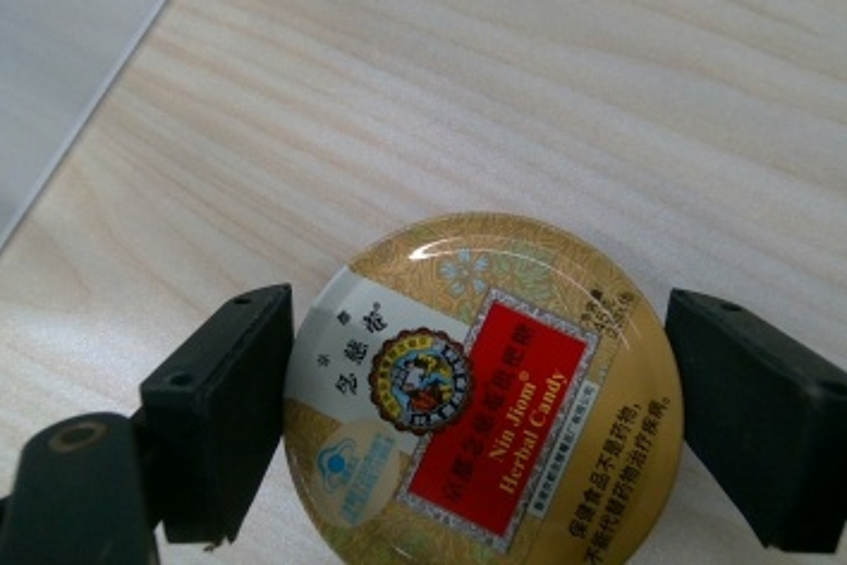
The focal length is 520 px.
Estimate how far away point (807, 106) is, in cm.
11.8
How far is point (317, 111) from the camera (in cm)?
12.2
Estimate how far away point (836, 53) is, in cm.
11.9
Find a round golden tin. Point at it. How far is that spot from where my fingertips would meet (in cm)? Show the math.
Where the fingertips would meet: at (466, 307), depth ≈ 11.2 cm
Round golden tin: at (484, 403), depth ≈ 7.7 cm
Forward = object depth - fingertip depth = 7.7 - 11.2 = -3.5 cm
Right of the fingertips ≈ 0.0 cm
Down from the fingertips ≈ 1.2 cm
Distance = sqrt(forward^2 + right^2 + down^2) = sqrt((-3.5)^2 + 0.0^2 + 1.2^2) = 3.7 cm
